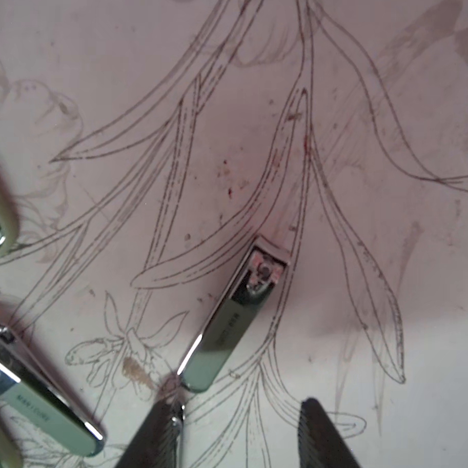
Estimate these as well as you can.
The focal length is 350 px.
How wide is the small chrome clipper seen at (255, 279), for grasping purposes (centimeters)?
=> About 1.2 cm.
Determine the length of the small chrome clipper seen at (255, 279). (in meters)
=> About 0.056 m.
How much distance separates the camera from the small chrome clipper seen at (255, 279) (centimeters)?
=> About 11.1 cm.
